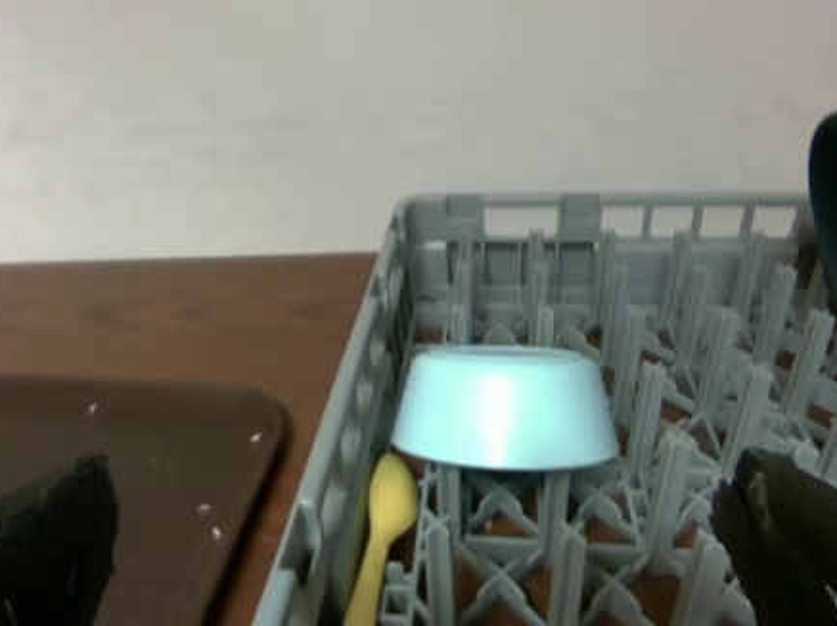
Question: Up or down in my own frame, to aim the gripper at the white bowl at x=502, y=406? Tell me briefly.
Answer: You'd move down.

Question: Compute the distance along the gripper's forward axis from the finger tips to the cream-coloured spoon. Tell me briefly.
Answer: Approximately 7.3 in.

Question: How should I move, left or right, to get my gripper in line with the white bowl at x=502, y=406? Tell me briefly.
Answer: The white bowl? right.

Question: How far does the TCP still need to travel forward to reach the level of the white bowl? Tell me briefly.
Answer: 6.4 in ahead.

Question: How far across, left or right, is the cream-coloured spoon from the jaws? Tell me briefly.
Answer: Close to 0.4 in left.

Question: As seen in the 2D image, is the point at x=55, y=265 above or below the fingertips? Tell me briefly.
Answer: The point at x=55, y=265 appears above the fingertips in the 2D image.

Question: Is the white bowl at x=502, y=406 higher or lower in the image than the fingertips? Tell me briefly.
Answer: In the image, the white bowl at x=502, y=406 appears higher than the fingertips.

